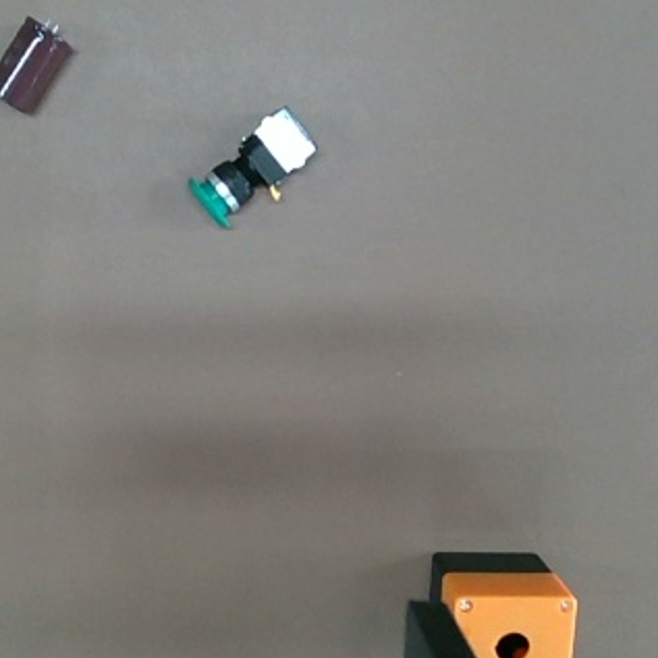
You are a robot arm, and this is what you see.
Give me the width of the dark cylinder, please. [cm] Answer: 3.4
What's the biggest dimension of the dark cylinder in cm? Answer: 5.4
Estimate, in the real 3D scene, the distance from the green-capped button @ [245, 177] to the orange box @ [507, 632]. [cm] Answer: 33.2
